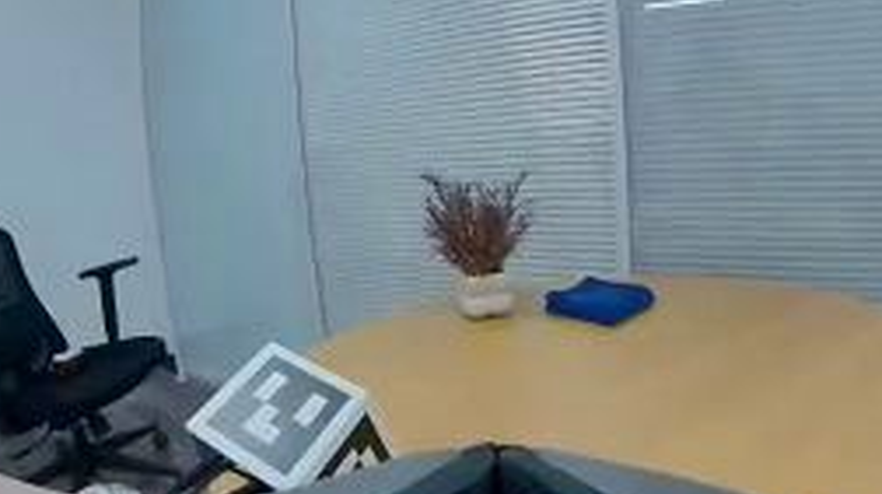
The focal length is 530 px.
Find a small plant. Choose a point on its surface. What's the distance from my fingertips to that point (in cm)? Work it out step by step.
Where the fingertips would meet: at (473, 446), depth: about 10.7 cm
Small plant: at (477, 222), depth: about 87.9 cm
Ahead = object depth - fingertip depth = 87.9 - 10.7 = 77.2 cm
Right of the fingertips: about -4.0 cm
Down from the fingertips: about -1.2 cm
Total distance = sqrt(ahead^2 + right^2 + down^2) = sqrt(77.2^2 + (-4.0)^2 + (-1.2)^2) = 77.3 cm
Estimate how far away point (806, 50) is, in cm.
100.0
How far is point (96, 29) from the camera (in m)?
1.990
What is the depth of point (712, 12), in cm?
107.7
